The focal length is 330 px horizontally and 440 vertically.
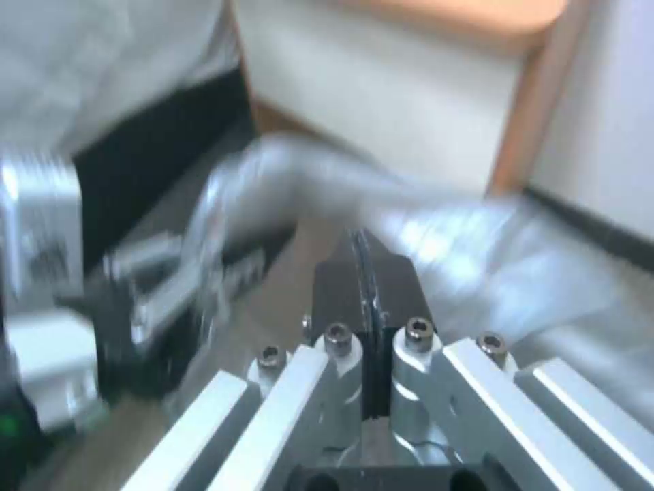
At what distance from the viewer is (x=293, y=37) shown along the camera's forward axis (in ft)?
1.342

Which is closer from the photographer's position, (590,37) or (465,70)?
(465,70)

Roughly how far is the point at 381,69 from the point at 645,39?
408mm

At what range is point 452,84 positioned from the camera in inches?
12.21

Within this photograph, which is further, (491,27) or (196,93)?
(196,93)

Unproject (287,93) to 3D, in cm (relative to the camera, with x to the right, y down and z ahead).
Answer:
(-5.6, -16.6, 47.6)

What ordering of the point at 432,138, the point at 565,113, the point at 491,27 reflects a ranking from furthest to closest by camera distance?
the point at 565,113 → the point at 432,138 → the point at 491,27

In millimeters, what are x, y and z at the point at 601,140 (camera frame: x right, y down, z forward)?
(467, -137, 554)

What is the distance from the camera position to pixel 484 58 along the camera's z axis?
27.9 cm

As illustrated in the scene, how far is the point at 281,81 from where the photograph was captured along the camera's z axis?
469 mm

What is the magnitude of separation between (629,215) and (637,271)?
8.8cm

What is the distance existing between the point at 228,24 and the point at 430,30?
369mm

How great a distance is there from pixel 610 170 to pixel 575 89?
13.0cm

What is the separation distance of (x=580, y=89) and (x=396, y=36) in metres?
0.413

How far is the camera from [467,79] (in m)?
0.298

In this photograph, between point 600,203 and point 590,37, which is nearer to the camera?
point 590,37

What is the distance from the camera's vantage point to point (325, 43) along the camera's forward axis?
383 millimetres

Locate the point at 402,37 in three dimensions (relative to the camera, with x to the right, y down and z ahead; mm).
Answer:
(74, -153, 318)

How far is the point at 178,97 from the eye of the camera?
0.518m

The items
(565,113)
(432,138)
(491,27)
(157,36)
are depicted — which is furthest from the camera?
(565,113)

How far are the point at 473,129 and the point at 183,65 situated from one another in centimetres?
42.6

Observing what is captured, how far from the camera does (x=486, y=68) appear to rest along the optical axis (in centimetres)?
28.2

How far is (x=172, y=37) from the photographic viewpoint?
0.476 metres
